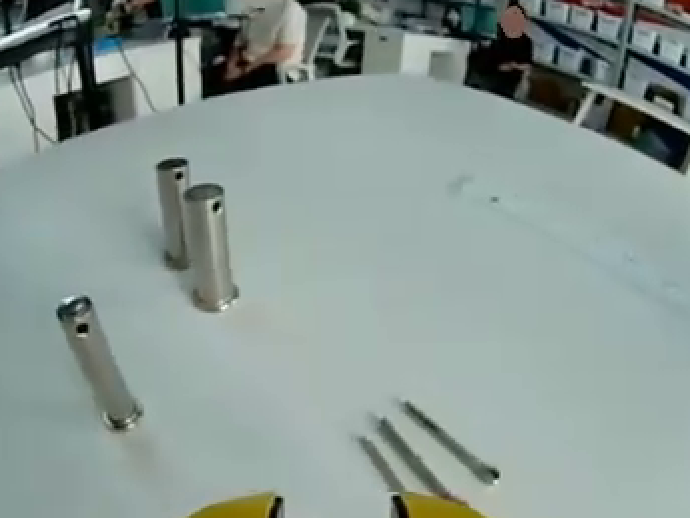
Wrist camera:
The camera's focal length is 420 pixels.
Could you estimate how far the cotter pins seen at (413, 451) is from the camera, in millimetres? ~156 mm
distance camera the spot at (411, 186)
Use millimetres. ~371 mm
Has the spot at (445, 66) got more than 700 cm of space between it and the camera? nope
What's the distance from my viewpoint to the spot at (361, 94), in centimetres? ~69.3 cm
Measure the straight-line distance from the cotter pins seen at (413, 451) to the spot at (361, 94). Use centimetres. ~64.7 cm
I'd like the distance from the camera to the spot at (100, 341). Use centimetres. ~12.7 cm
